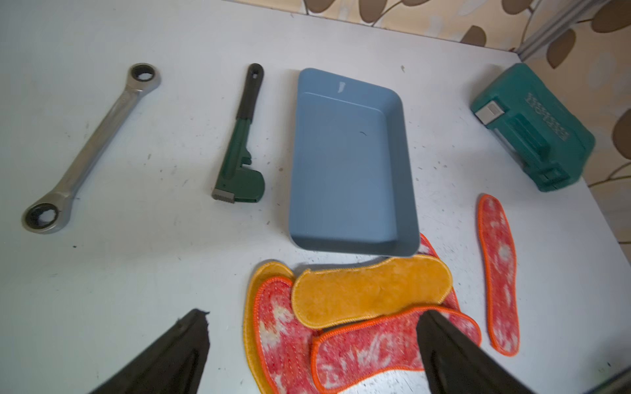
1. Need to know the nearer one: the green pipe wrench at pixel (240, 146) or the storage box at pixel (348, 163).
The green pipe wrench is nearer the lens.
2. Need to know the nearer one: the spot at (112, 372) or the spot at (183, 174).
The spot at (112, 372) is nearer the lens.
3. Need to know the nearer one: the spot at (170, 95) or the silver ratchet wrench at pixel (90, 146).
The silver ratchet wrench at pixel (90, 146) is nearer the lens.
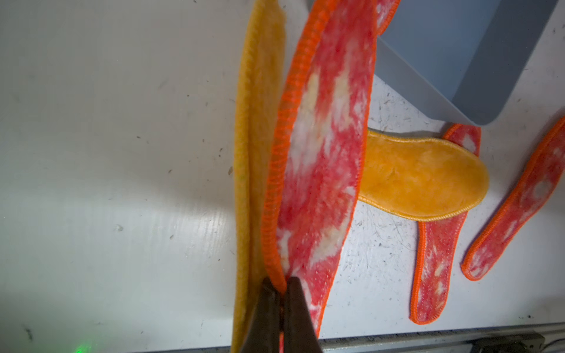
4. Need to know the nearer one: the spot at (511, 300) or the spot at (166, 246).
The spot at (166, 246) is nearer the lens.
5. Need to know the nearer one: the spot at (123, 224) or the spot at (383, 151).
The spot at (123, 224) is nearer the lens.
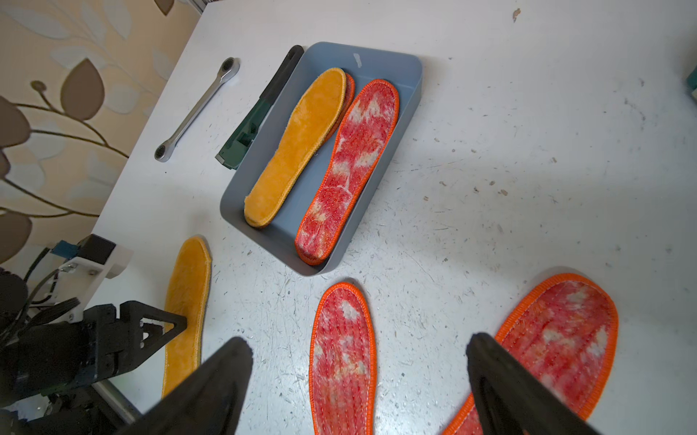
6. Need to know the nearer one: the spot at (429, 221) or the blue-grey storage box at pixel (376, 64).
The spot at (429, 221) is nearer the lens.
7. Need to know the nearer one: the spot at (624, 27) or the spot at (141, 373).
The spot at (624, 27) is nearer the lens.
